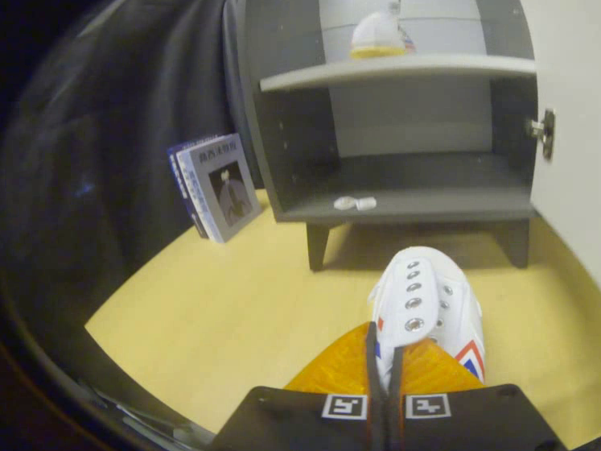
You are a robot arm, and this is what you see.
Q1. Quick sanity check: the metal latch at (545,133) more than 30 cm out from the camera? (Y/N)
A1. N

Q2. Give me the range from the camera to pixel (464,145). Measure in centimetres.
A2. around 45.3 cm

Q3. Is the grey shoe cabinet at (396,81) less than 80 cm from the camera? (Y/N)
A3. Y

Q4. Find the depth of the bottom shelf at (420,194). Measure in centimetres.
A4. around 32.4 cm

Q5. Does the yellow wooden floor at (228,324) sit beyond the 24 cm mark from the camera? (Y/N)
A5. Y

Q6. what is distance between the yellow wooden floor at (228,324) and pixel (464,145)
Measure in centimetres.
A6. around 59.2 cm

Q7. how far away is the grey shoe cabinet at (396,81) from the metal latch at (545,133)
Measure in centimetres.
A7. around 36.3 cm

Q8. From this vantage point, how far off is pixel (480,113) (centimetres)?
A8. around 39.7 cm

